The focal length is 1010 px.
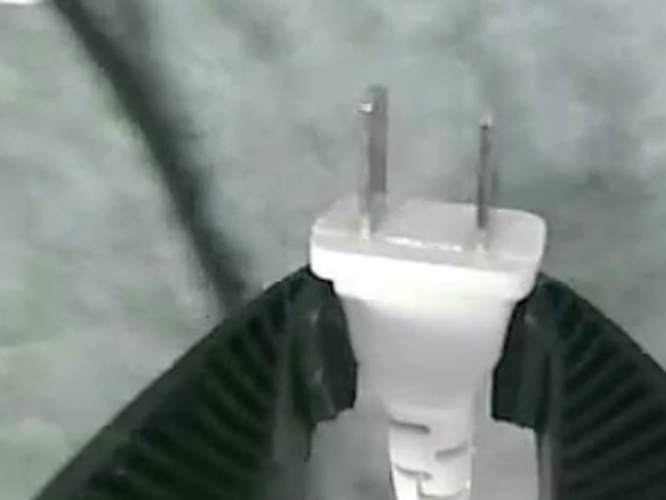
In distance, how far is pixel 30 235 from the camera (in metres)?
0.151

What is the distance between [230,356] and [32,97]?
49 mm

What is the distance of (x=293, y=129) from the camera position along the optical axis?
129mm

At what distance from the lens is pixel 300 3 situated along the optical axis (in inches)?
4.66

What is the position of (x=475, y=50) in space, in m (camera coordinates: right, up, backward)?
(0.016, 0.023, -0.116)

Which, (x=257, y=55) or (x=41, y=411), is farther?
(x=41, y=411)

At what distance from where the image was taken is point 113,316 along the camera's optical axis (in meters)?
0.157

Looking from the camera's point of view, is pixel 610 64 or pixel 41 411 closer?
pixel 610 64

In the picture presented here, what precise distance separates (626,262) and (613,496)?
4.3 cm

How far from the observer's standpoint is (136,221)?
0.476 ft

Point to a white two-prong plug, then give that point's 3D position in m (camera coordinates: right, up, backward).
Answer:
[424,266], at (0.010, -0.002, -0.116)

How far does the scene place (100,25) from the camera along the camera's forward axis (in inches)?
5.02

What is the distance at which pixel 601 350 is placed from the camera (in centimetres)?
11.0

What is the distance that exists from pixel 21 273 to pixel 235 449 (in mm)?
68

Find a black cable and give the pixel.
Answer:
(158, 138)

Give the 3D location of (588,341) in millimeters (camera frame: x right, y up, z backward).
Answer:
(28, -10, -111)

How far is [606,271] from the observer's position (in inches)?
5.11

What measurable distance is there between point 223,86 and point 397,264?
0.106 feet
